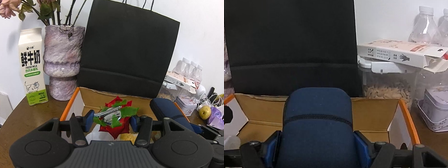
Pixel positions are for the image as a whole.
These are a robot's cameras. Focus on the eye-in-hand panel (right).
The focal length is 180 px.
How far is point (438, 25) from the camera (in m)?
0.32
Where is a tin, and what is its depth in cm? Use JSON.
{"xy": [447, 110], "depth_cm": 26.0}
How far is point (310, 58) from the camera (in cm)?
29.5
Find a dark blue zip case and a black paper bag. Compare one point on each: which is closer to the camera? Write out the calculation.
Dark blue zip case: pixel (317, 123), depth ≈ 12.8 cm
Black paper bag: pixel (291, 19), depth ≈ 27.5 cm
Depths: 12.8 < 27.5
Closer to the camera: dark blue zip case
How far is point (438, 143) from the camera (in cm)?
25.5
